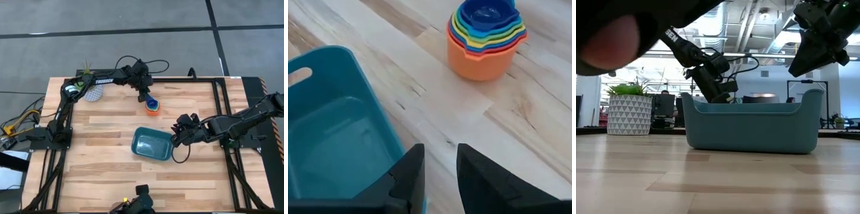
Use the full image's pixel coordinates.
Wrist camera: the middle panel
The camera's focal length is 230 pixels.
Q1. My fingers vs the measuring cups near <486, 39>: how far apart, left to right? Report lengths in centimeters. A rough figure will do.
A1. right 6 centimeters

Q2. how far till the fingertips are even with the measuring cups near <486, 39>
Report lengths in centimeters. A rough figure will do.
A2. around 15 centimeters

